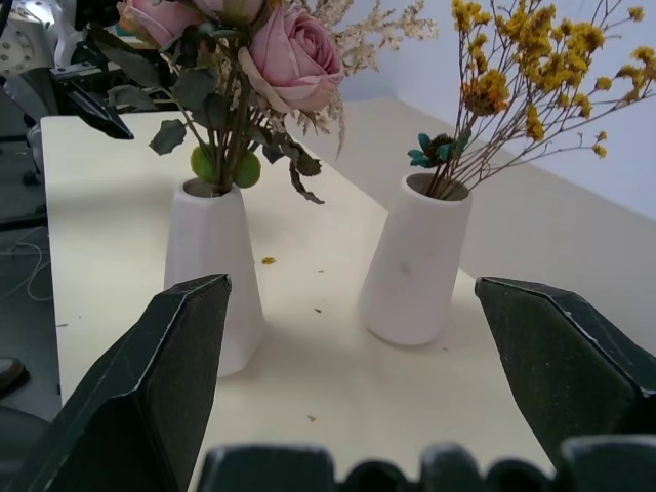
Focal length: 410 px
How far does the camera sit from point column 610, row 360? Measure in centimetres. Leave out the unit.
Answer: 6.1
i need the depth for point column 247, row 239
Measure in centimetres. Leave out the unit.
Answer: 29.0
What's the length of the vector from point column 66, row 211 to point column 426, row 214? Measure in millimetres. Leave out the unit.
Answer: 433
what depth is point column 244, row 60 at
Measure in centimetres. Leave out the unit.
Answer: 20.1
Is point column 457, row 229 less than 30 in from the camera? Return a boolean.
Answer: True
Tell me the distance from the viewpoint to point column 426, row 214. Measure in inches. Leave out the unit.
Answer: 12.0
